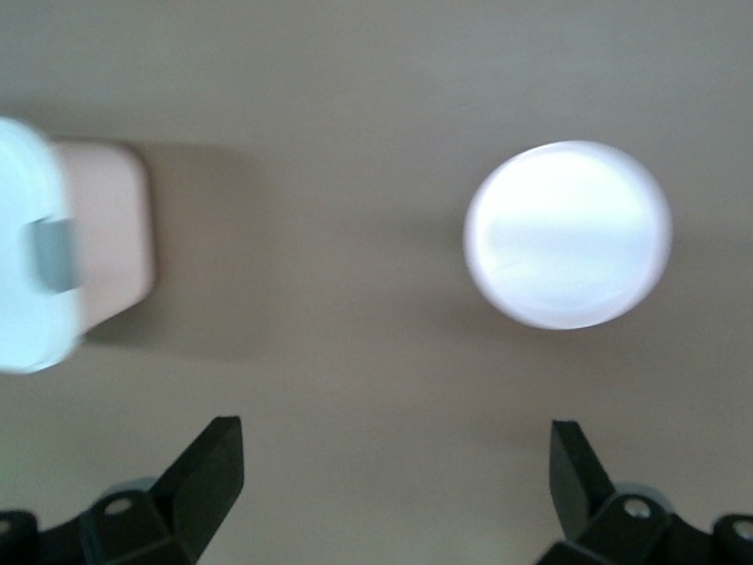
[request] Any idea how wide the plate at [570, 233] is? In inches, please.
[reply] Approx. 7.9in
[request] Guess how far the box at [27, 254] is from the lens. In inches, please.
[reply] Approx. 18.6in
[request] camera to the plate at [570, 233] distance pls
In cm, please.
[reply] Approx. 51.8cm
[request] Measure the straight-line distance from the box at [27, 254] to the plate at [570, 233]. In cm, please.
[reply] Approx. 50.8cm
